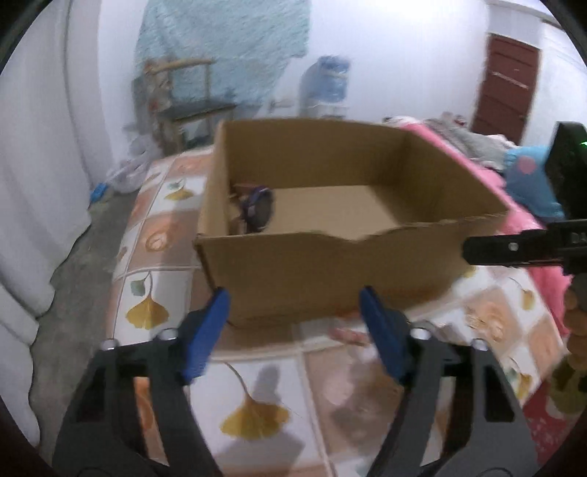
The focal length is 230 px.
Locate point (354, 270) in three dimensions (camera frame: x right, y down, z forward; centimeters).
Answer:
(4.0, 2.4, 14.4)

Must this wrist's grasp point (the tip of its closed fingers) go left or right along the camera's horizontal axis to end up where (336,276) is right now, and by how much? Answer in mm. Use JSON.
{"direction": "right", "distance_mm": 27}

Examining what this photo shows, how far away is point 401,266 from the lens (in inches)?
6.16

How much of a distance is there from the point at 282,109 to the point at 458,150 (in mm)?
1530

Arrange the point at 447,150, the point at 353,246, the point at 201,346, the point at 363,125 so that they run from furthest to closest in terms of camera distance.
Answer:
1. the point at 447,150
2. the point at 363,125
3. the point at 353,246
4. the point at 201,346

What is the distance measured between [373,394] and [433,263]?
0.402 feet

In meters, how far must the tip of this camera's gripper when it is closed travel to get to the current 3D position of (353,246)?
0.043

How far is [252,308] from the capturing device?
15.6 centimetres

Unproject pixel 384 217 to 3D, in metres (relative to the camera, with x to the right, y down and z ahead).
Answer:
(0.131, -0.024, 0.310)

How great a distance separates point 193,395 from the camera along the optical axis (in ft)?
0.429

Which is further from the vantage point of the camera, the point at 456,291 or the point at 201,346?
the point at 456,291

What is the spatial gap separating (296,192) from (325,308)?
20.6 cm

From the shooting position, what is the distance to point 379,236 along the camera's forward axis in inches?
4.88

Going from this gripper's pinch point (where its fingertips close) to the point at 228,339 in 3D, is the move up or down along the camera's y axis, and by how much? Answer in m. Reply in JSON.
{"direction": "down", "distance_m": 0.057}

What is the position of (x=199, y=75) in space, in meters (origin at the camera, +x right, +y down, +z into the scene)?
(-0.739, -1.222, 1.305)

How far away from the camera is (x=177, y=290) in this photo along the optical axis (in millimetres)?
201

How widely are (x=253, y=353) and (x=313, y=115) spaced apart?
6.037 feet

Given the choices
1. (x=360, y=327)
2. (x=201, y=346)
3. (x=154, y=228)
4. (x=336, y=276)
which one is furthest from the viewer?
(x=154, y=228)

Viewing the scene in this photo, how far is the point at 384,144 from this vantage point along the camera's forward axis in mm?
329

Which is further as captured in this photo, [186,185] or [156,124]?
[156,124]

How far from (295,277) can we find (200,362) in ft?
0.255

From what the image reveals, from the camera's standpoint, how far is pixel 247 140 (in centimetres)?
28.9

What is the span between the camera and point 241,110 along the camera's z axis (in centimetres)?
161.6

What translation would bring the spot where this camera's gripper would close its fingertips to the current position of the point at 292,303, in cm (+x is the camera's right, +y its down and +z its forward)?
(-0.2, 1.6, 3.0)

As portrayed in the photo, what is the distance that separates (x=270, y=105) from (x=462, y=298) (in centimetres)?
188.8

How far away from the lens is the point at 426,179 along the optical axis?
0.292 m
